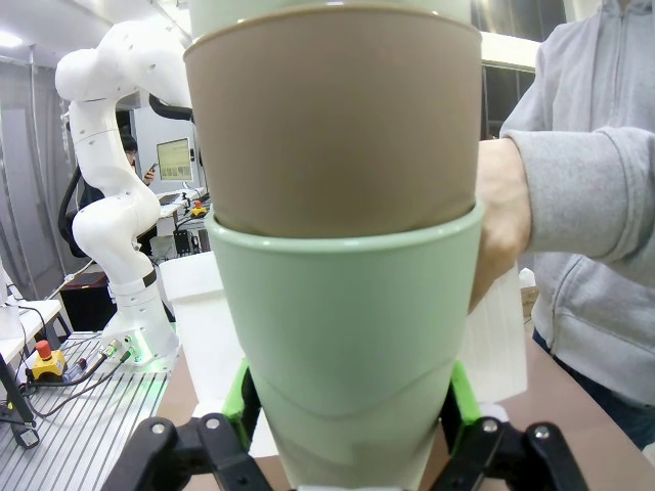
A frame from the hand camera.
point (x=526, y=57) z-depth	5.372 metres.
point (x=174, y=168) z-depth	3.053 metres.
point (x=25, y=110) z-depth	2.905 metres.
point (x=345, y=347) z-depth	0.078 metres.
